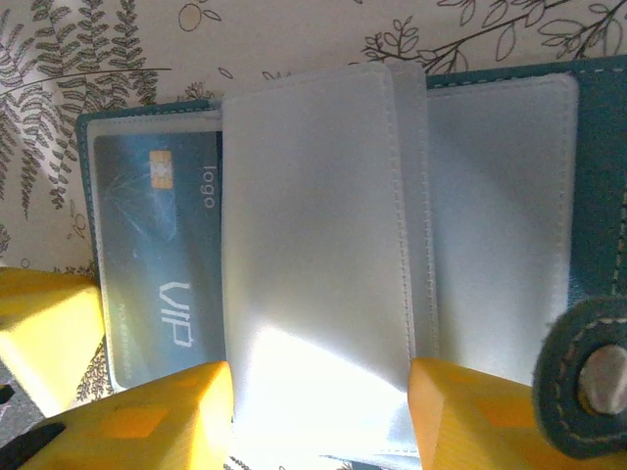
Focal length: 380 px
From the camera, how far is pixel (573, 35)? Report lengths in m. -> 0.076 metres.
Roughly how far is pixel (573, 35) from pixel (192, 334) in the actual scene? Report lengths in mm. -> 120 millimetres.
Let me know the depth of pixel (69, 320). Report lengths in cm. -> 11.9 centimetres.
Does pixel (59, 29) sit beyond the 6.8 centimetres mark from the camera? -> Yep.
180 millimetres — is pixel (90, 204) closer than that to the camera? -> Yep.
